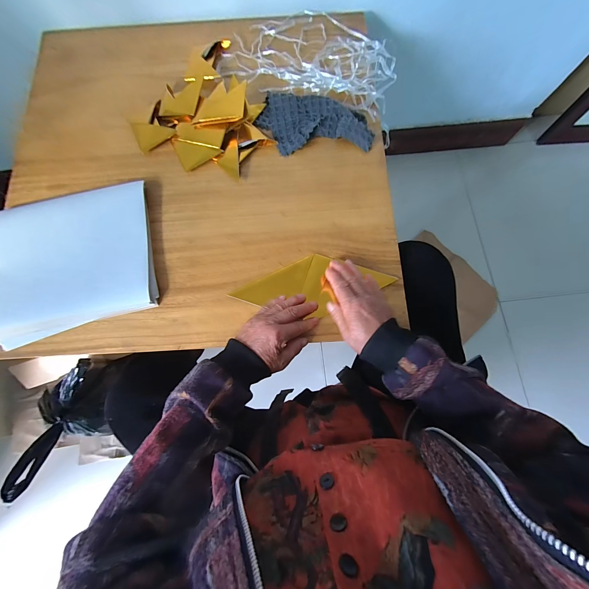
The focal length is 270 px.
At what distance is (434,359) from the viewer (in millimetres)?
305

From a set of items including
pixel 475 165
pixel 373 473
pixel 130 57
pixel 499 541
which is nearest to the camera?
pixel 499 541

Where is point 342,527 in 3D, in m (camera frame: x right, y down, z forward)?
(0.035, 0.169, 0.194)

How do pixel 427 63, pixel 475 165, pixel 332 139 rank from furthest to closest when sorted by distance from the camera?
pixel 475 165 → pixel 427 63 → pixel 332 139

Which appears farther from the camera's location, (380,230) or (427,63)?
(427,63)

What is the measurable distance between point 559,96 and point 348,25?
0.828 m

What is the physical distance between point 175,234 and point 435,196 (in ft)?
3.138

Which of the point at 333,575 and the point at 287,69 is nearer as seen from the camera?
the point at 333,575

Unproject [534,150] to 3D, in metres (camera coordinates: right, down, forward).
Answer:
(0.887, -0.533, 0.987)

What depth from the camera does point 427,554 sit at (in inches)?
6.02

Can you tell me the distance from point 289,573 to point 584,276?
1.552 metres

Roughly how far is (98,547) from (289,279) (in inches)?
13.46

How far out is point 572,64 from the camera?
2.296 ft

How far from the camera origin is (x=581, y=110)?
854 millimetres

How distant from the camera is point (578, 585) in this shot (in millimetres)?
114

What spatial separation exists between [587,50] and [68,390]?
1519 mm

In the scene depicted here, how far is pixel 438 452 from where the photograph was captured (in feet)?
0.696

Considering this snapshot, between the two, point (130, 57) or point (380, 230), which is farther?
point (130, 57)

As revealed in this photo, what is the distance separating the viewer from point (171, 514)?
0.255 metres

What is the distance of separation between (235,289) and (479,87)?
922mm

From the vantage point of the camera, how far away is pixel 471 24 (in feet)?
2.094

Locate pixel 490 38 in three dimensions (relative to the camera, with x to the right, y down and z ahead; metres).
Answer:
(0.479, -0.626, 0.653)

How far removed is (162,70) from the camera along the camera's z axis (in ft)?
1.766
